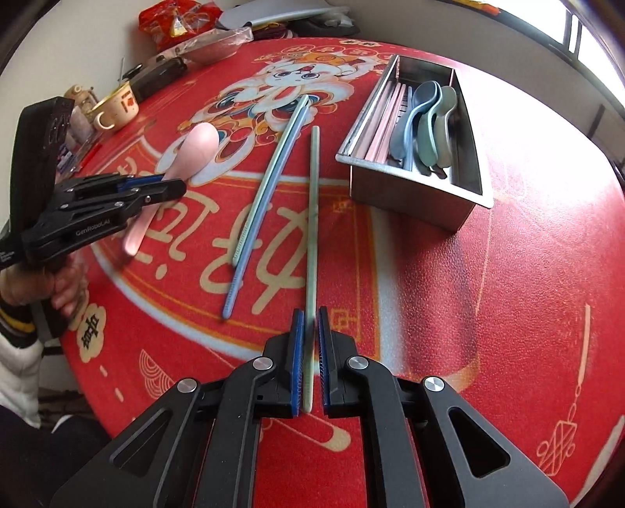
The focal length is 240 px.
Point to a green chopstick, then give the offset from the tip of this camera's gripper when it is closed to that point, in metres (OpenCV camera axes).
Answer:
(313, 219), offset (0.002, -0.064, 0.034)

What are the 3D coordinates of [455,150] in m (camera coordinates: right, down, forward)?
(0.141, -0.104, 0.182)

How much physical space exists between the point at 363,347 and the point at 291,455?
74 millimetres

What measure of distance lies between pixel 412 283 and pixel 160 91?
66.6 centimetres

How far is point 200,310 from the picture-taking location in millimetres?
143

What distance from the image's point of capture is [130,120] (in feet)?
1.109

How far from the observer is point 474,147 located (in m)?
0.131

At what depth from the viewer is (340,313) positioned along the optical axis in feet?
0.434

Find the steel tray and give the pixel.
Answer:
(467, 188)

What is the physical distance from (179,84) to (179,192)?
1.457 ft

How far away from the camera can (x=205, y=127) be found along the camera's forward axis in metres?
0.188

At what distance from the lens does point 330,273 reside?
0.471ft

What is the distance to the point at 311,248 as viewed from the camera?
0.153 meters

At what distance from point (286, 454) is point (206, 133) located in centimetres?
25.3

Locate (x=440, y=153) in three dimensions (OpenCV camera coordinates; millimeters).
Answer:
(109, -87, 163)

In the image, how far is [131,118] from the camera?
0.337 m

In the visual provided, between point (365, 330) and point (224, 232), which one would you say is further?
point (224, 232)

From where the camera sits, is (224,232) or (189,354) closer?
(189,354)

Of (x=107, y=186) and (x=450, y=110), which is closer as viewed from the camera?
(x=107, y=186)
